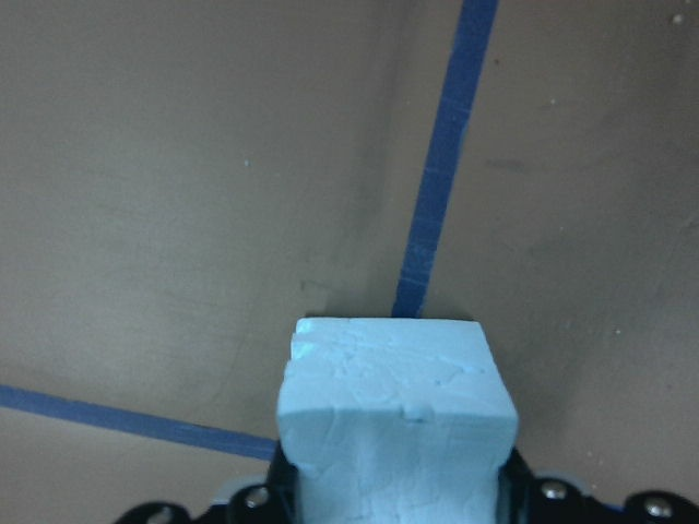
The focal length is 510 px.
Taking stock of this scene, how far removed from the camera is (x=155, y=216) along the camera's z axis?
170 mm

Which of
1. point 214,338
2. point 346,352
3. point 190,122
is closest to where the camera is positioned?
point 346,352

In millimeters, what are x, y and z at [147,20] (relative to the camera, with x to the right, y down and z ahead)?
(-62, -73, 153)

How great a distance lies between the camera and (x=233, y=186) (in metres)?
0.166

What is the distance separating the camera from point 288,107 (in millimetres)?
158

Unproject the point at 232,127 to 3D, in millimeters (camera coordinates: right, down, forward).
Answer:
(-38, -43, 160)

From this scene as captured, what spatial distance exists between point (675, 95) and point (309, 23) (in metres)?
0.111

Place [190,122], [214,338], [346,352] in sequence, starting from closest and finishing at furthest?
1. [346,352]
2. [190,122]
3. [214,338]

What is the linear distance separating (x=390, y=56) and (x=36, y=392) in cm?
17.6

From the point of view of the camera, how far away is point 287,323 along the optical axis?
178 millimetres

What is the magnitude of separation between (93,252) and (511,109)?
0.146 m

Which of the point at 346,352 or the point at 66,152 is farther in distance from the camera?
the point at 66,152

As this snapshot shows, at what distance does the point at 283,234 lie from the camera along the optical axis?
169 millimetres

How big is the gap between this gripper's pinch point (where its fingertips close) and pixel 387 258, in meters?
0.060

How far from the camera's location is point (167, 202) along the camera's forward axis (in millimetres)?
168

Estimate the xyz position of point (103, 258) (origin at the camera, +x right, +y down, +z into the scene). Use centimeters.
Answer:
(-8.6, -0.1, 17.5)

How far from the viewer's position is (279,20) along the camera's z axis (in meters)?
0.151

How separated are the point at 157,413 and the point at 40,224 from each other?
0.261 ft

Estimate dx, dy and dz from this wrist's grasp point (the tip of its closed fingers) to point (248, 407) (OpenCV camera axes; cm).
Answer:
(-5.0, -0.4, 2.8)

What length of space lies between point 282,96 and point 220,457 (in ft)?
0.444

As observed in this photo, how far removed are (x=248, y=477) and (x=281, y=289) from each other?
79 mm

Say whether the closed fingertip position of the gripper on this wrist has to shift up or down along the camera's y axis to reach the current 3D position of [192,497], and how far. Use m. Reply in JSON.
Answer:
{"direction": "down", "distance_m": 0.036}

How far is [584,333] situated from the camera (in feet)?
0.566

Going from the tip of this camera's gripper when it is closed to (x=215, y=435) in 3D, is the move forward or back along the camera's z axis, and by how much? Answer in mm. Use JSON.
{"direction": "forward", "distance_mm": 32}

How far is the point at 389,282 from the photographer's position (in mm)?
171

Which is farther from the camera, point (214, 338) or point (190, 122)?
point (214, 338)

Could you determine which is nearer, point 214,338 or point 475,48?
point 475,48
